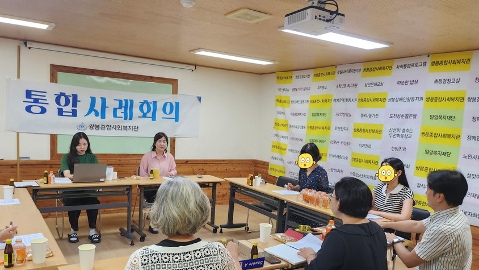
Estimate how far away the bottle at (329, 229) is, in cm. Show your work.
Edges: (333, 220), (324, 238)
Physical span across the view: about 14.8 cm
Apparent span = sqrt((333 - 324)^2 + (238 - 220)^2) = 20 px
Focal length: about 380 px
Distance = focal length * physical span / apparent span = 380 * 14.8 / 20 = 281.2 cm
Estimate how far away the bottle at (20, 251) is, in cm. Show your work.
Edges: (19, 238), (20, 264)
Physical span across the view: about 13.2 cm
Apparent span = sqrt((20 - 19)^2 + (264 - 238)^2) = 26 px
Distance = focal length * physical span / apparent span = 380 * 13.2 / 26 = 192.9 cm
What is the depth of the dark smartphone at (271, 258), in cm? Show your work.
Edges: (259, 253), (280, 263)
Physical span across the view: about 13.7 cm
Apparent span = sqrt((280 - 259)^2 + (263 - 253)^2) = 23 px
Distance = focal length * physical span / apparent span = 380 * 13.7 / 23 = 226.3 cm
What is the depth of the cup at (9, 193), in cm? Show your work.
Edges: (8, 185), (8, 200)
Physical span across the view: about 13.1 cm
Apparent span = 200 - 185 = 15 px
Distance = focal length * physical span / apparent span = 380 * 13.1 / 15 = 331.9 cm
